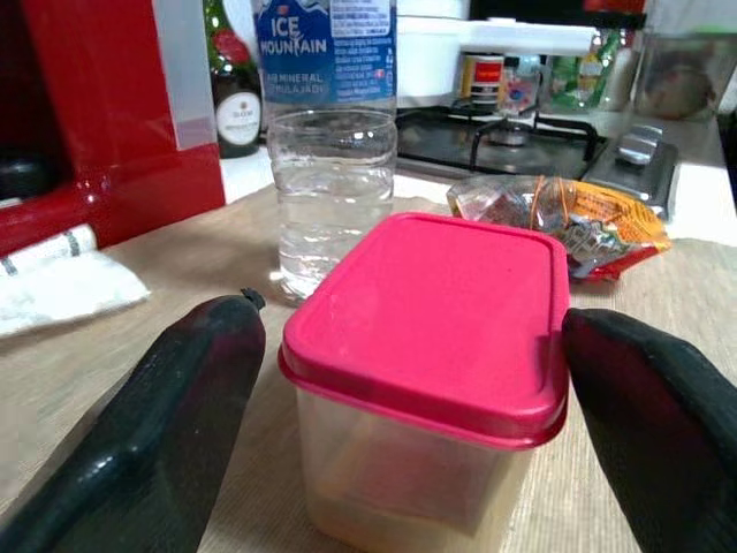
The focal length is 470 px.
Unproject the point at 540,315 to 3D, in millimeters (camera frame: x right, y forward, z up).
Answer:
(43, 118, -10)

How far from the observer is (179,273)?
27.4 cm

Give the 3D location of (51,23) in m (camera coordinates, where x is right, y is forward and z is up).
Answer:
(-0.170, 0.246, 0.134)

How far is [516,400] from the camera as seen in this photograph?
9.1 cm

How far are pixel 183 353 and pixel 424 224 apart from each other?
11.1cm

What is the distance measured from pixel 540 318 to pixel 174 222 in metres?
0.293

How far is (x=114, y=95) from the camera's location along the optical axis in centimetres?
28.0

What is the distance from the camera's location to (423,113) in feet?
2.040

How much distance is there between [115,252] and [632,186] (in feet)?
1.354

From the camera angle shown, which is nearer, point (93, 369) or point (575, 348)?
point (575, 348)

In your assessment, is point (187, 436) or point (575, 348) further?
point (575, 348)

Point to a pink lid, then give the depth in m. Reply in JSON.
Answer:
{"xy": [433, 334], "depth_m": 0.111}

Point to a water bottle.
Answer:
(334, 150)

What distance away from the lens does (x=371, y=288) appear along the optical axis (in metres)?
0.130

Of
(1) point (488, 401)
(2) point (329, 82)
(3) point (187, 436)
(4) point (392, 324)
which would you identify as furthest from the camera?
(2) point (329, 82)

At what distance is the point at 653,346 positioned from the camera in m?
0.072

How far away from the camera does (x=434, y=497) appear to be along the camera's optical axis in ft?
0.361

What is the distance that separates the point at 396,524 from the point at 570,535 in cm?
6.2

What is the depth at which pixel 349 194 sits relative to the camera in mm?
214
